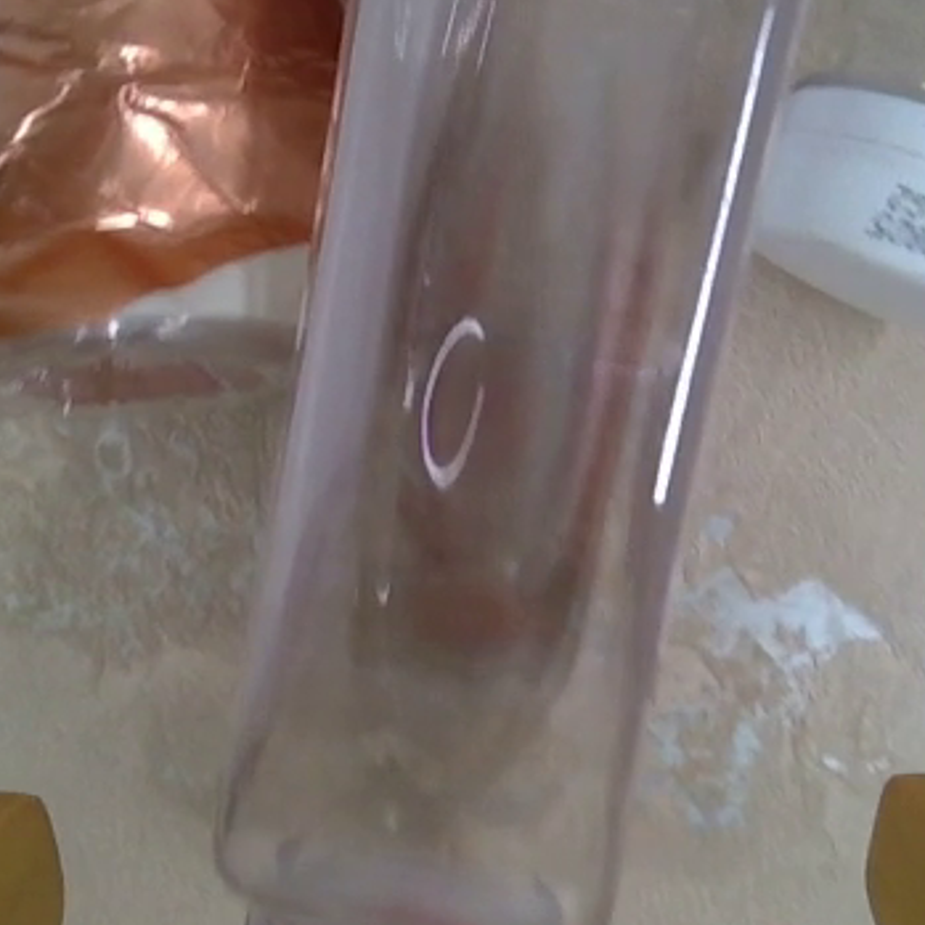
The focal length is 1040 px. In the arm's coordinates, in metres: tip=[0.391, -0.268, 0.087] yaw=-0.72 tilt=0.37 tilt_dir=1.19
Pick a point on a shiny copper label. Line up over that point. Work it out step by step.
Shiny copper label: pixel (72, 86)
Spot straight below the gripper: (508, 629)
Gap right in the picture ≈ -0.035 m
Gap up in the picture ≈ 0.067 m
Picture right, in the arm's axes = (cos(yaw), sin(yaw)) = (cos(-0.72), sin(-0.72)) = (0.752, -0.659)
Picture up, in the arm's axes = (-sin(yaw), cos(yaw)) = (0.659, 0.752)
Move = gap right · picture right + gap up · picture up = -0.035 · (0.752, -0.659) + 0.067 · (0.659, 0.752) = (0.018, 0.073) m
Target = tip + move = (0.391, -0.268) + (0.018, 0.073) = (0.409, -0.195) m
Distance to move = √(0.018² + 0.073²) = 0.075 m
Lined up before moving (within 0.02 m)? 0.075 ≥ 0.02, so no
